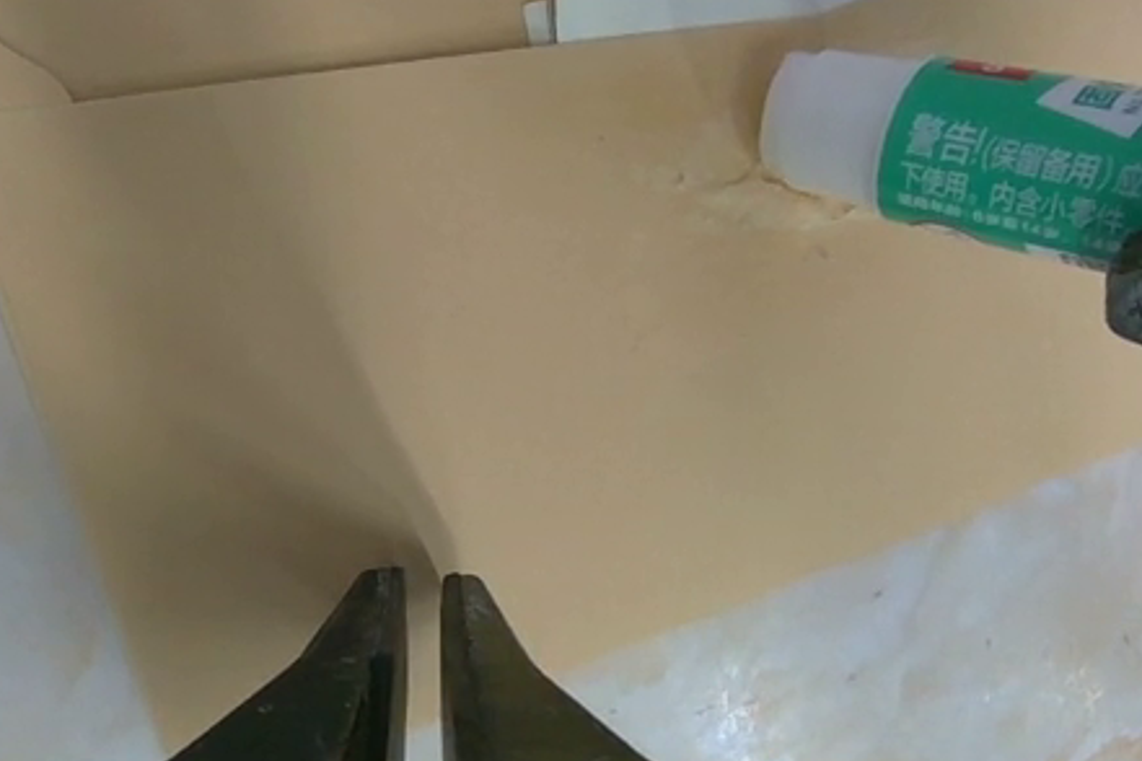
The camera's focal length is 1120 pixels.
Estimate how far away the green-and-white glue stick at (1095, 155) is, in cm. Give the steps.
Physical span ≈ 1.9 cm
Opposite edges: (1080, 262), (1106, 83)
Span in the image = √((1106 - 1080)² + (262 - 83)²) = 181 px
Distance = focal length × physical span / span in the image = 1120 × 1.9 / 181 = 11.8 cm
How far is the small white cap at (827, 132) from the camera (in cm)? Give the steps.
Physical span ≈ 1.6 cm
Opposite edges: (809, 189), (853, 56)
Span in the image = √((853 - 809)² + (189 - 56)²) = 140 px
Distance = focal length × physical span / span in the image = 1120 × 1.6 / 140 = 12.8 cm
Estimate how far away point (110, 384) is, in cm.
13.3
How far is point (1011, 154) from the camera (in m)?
0.118
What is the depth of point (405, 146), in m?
0.136
